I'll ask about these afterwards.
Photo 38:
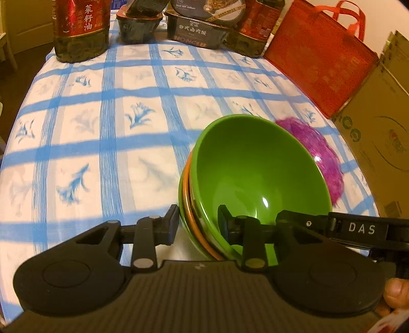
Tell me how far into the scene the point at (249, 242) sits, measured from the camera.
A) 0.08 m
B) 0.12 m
A
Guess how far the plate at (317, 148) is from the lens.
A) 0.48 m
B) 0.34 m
B
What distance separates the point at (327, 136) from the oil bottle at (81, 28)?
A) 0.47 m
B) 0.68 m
B
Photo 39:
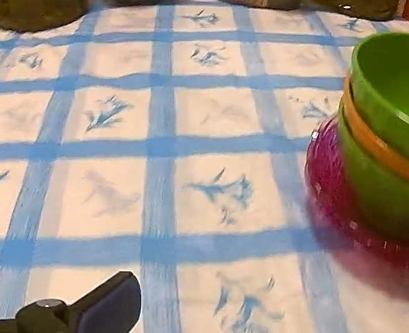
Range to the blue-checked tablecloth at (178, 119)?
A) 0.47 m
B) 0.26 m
A
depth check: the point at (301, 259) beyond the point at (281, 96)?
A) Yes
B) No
B
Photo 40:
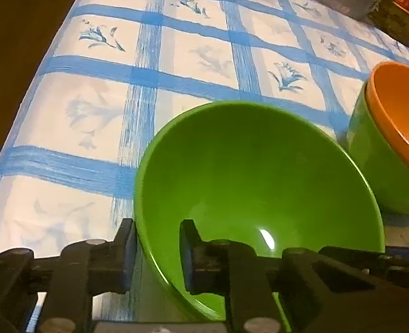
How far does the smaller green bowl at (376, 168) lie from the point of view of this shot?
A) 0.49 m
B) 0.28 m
B
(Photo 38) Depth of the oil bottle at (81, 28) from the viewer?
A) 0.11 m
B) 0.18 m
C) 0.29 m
C
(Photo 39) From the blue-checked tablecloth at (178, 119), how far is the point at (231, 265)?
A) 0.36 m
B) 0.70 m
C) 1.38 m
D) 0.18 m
D
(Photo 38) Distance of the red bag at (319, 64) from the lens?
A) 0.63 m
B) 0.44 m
B
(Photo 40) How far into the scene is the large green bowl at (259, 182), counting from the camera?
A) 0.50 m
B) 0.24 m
B
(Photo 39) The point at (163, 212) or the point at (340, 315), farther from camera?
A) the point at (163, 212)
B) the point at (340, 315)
A
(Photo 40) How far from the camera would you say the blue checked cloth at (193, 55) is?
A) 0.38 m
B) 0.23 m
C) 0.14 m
A
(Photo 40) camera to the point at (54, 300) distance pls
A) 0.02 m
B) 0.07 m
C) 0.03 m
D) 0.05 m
B
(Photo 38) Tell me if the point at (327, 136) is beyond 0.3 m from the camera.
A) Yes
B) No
A
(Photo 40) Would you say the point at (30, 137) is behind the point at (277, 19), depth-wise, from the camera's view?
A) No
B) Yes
A
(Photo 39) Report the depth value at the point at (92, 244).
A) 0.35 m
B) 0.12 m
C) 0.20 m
A
